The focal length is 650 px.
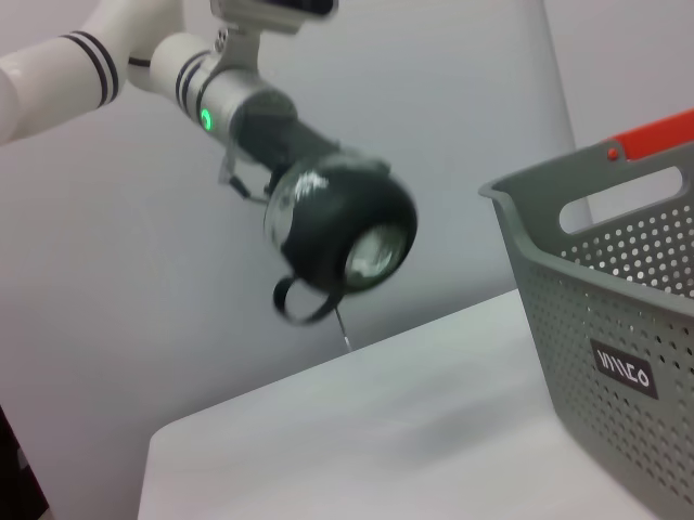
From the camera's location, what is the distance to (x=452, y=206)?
0.84 meters

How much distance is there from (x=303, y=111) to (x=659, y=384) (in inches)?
22.16

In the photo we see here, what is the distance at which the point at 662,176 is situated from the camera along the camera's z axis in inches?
29.16

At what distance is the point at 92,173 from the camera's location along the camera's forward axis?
29.40 inches

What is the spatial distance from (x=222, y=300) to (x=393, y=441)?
0.32 m

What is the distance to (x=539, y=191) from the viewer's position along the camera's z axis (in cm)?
51.5

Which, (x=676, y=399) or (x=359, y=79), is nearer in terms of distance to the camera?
(x=676, y=399)

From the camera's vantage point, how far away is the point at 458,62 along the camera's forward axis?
796mm

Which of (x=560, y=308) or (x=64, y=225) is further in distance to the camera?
(x=64, y=225)

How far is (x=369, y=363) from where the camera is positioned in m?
0.75

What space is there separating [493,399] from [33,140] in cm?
56.0

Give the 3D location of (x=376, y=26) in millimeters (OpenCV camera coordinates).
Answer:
(27, -278, 775)

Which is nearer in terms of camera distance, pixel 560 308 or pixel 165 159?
pixel 560 308

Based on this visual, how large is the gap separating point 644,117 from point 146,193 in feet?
1.85

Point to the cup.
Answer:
(342,232)

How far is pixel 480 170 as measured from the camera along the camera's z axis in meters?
0.83

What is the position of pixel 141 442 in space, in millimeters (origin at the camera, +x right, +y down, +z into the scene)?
(-257, 219, 804)

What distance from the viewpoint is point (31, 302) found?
2.465 ft
